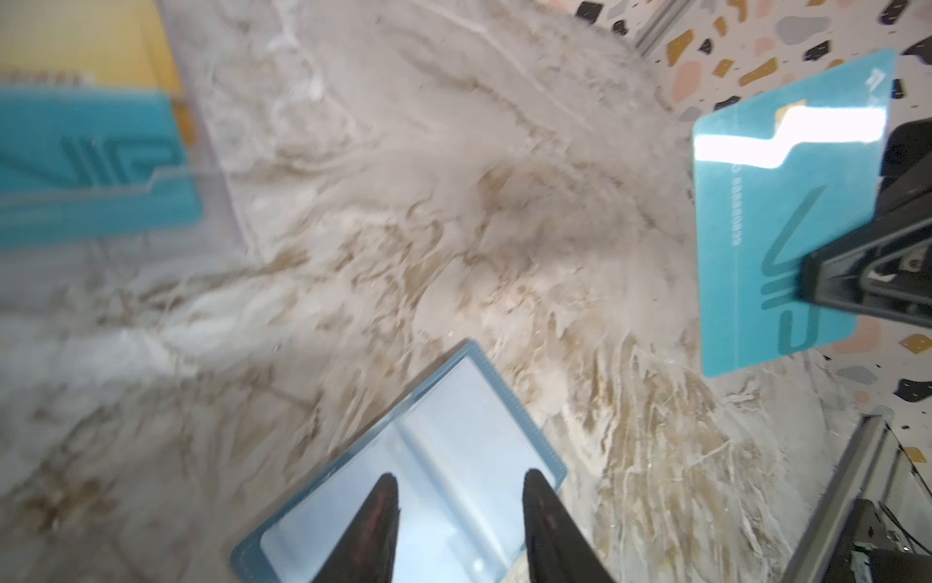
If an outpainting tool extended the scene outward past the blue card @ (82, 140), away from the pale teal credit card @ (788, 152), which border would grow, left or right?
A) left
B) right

A

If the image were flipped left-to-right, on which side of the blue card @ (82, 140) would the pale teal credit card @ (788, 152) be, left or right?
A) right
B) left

B

